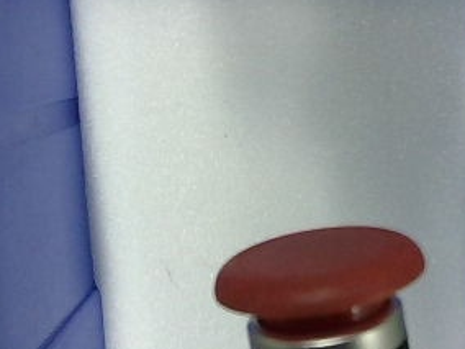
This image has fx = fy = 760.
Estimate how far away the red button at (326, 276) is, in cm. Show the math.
Physical size ≈ 3.8 cm
Opposite edges: (215, 288), (423, 266)
Size in pixels = sqrt((423 - 215)^2 + (288 - 266)^2) = 209 px
Distance = focal length * physical size / size in pixels = 760 * 3.8 / 209 = 13.8 cm
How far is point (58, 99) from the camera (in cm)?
29.6
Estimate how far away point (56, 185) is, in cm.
29.2
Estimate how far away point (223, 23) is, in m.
0.312
